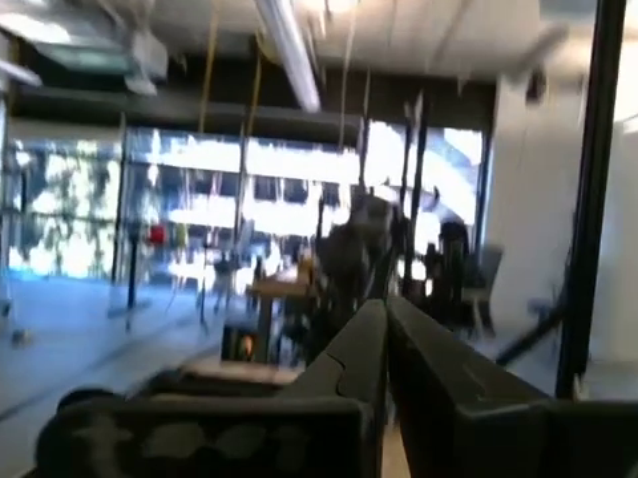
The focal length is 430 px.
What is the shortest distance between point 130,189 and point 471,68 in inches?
141.07

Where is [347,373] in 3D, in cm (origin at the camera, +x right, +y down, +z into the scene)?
(0.4, 2.1, 6.6)

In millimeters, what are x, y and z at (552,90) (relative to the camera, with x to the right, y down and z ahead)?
(2132, -1356, 3778)

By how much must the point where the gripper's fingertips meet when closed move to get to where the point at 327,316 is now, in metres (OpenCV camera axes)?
(-0.006, 0.084, 0.469)

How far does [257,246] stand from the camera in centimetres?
441.9

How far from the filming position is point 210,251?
4472 mm

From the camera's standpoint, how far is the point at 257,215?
4.42 m

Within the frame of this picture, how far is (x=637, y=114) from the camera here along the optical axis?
3.46m

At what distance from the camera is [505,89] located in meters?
3.88

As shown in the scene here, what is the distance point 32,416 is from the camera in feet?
7.70

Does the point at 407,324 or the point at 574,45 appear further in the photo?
the point at 574,45

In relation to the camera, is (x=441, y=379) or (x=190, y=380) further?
(x=190, y=380)

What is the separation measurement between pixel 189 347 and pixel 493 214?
2.90 meters

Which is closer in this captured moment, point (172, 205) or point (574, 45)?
point (574, 45)

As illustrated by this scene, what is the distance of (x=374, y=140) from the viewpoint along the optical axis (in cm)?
426.4

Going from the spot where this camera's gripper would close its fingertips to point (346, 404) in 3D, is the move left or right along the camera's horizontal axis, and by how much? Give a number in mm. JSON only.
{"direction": "left", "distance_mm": 16}

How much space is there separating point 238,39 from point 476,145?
2.47m

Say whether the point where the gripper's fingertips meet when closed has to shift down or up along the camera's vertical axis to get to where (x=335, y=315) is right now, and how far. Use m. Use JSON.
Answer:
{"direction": "down", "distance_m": 0.082}

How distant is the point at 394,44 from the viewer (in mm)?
3663

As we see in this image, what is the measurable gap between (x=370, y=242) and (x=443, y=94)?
3.98 m

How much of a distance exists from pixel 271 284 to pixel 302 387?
202.2cm

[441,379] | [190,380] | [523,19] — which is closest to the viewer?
[441,379]

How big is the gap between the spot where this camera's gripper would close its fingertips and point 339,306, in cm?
47.2

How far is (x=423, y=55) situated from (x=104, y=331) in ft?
11.88

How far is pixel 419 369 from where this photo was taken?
0.07m

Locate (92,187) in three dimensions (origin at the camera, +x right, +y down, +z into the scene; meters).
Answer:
(-2.340, -0.529, 4.618)

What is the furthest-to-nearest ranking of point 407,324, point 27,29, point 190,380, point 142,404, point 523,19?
point 27,29 > point 523,19 > point 190,380 > point 407,324 > point 142,404
